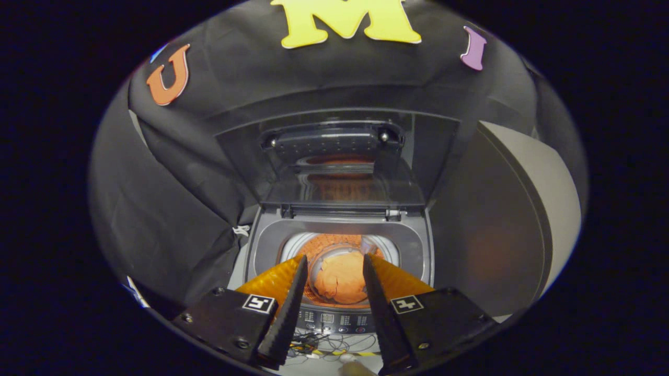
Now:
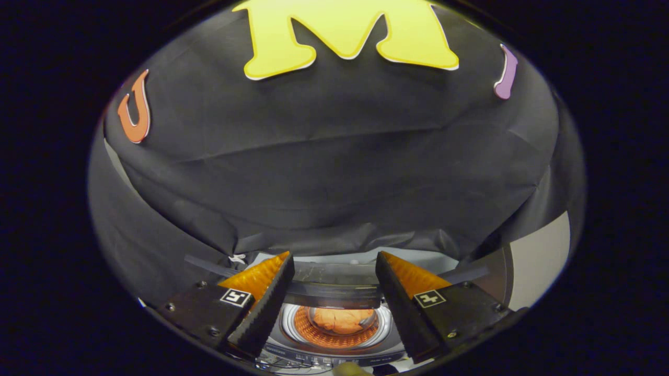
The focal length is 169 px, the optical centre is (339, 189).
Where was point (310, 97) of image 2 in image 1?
[323, 60]
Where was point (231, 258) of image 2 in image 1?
[235, 229]
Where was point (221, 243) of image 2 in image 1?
[227, 211]
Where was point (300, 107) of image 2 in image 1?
[316, 67]
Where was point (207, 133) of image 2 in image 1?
[238, 87]
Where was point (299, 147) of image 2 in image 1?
[312, 95]
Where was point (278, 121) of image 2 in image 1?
[299, 76]
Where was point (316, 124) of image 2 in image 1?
[326, 78]
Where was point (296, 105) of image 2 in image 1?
[313, 65]
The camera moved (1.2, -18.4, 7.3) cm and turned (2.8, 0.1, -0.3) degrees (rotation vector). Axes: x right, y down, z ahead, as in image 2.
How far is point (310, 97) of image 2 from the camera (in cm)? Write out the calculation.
Same point in image 1: (323, 60)
Lens distortion: too large to triangulate
Depth: about 25.2 cm
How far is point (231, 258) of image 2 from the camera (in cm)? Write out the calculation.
Same point in image 1: (235, 229)
Lens distortion: too large to triangulate
Depth: about 88.5 cm
